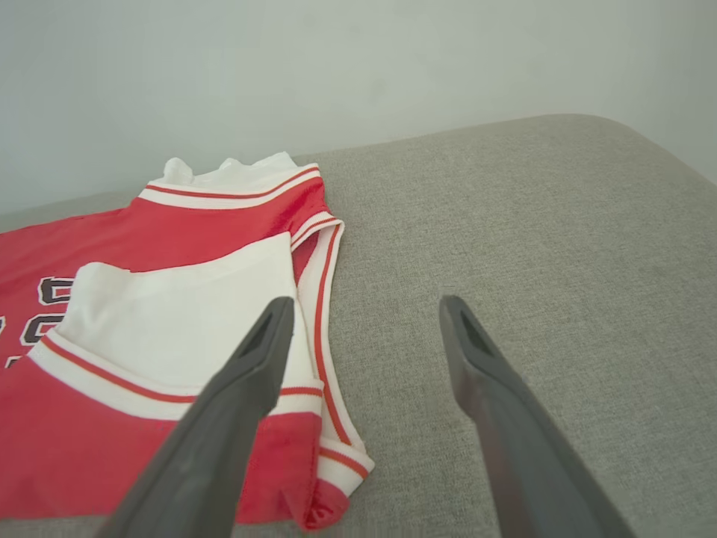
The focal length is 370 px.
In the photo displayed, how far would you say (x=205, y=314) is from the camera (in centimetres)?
21.0

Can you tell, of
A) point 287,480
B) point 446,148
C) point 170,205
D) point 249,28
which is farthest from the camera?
point 249,28

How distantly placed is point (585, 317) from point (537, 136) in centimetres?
22.3

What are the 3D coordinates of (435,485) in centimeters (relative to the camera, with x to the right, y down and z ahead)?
(3.1, 8.8, 14.7)

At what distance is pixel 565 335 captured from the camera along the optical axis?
184 mm

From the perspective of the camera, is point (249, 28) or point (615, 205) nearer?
point (615, 205)

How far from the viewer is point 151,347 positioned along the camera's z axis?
7.73 inches

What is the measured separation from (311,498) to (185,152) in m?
0.491

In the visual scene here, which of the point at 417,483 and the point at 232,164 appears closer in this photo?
the point at 417,483

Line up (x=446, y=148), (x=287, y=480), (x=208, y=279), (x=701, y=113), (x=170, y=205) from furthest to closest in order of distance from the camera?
1. (x=701, y=113)
2. (x=446, y=148)
3. (x=170, y=205)
4. (x=208, y=279)
5. (x=287, y=480)

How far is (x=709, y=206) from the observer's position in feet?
0.824

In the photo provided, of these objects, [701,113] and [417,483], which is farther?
[701,113]

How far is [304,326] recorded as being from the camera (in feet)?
0.648

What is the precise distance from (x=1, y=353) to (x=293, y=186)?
0.663ft

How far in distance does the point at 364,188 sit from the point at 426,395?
0.595 ft

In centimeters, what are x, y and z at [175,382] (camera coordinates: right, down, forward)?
(-9.0, 5.6, 18.3)

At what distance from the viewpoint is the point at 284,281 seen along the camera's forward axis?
0.717 feet

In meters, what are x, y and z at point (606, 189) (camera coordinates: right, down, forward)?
(0.190, -0.061, 0.269)

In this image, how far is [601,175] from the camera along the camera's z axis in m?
0.283

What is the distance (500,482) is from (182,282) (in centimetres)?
21.4

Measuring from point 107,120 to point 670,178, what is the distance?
60.6cm

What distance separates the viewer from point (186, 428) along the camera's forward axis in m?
0.066

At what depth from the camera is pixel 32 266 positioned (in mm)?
263
